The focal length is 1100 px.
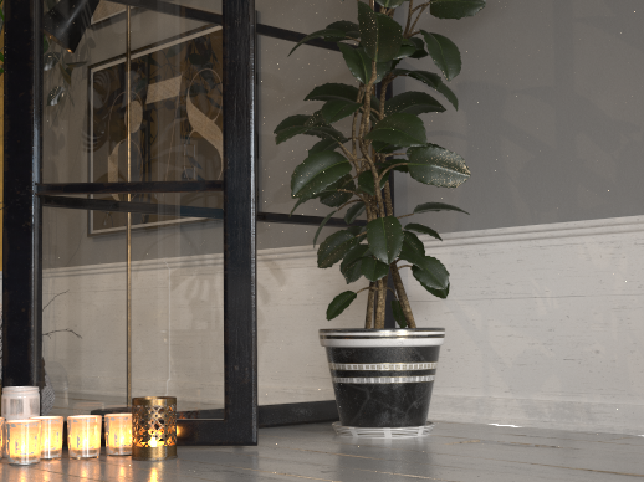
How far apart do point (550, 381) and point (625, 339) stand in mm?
286

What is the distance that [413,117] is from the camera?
273 cm

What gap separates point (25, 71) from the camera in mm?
2812

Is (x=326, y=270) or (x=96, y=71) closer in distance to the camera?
(x=96, y=71)

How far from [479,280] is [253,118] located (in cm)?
104

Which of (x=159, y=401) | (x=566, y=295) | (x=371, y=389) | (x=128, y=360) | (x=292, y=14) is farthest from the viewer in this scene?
(x=292, y=14)

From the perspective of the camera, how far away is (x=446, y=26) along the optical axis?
358cm

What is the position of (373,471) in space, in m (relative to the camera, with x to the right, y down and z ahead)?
(0.11, 0.48, 2.30)

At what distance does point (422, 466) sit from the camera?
7.75 ft

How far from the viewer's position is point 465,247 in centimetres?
348

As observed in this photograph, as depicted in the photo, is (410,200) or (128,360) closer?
(128,360)

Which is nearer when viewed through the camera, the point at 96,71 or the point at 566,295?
the point at 96,71

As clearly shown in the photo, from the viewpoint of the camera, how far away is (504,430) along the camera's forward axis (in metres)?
3.13

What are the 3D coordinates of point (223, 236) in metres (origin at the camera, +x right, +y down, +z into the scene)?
(-0.25, -0.01, 2.76)

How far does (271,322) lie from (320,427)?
1.15ft

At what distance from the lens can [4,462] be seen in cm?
252

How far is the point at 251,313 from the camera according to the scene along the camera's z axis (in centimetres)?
273

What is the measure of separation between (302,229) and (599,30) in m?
1.07

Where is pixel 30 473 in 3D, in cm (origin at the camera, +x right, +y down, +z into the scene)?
(-62, 49, 232)

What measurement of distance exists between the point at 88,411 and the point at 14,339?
0.26 meters

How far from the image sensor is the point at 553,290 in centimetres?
322

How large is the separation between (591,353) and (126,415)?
1326 millimetres

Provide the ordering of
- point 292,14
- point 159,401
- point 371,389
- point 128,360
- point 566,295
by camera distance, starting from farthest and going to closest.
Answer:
point 292,14
point 566,295
point 371,389
point 128,360
point 159,401
